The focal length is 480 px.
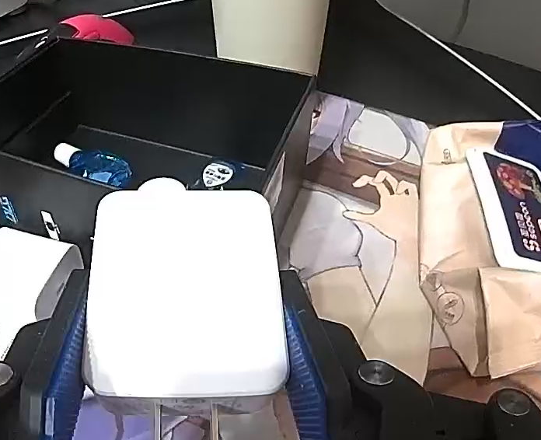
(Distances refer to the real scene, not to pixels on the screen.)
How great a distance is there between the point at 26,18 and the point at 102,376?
534mm

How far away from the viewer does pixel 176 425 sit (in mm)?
183

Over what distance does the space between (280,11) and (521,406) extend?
251mm

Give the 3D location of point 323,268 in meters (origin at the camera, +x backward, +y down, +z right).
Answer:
(-0.248, 0.025, 0.028)

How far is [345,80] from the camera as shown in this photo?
388mm

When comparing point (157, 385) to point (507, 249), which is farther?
point (507, 249)

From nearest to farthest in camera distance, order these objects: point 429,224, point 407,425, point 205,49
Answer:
point 407,425, point 429,224, point 205,49

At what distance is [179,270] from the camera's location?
10.8 centimetres

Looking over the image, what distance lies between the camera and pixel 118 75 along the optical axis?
0.910 feet

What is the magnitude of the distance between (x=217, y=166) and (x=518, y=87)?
1.079ft

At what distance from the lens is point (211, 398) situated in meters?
0.096

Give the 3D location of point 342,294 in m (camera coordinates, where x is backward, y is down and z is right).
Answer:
(-0.238, 0.037, 0.037)

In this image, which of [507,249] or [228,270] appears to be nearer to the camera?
[228,270]

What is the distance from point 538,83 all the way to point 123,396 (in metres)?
0.484

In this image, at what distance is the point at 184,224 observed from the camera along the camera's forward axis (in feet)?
0.379

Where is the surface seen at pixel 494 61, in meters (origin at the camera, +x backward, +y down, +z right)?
(-0.450, -0.158, 0.246)

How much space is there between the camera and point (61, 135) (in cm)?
29.7

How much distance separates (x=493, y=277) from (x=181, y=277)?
14.7 cm

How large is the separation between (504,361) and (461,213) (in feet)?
0.295

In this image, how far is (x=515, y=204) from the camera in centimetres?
23.2

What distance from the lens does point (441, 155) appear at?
0.276 meters

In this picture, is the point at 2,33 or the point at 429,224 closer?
the point at 429,224

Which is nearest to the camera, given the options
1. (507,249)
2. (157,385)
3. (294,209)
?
(157,385)
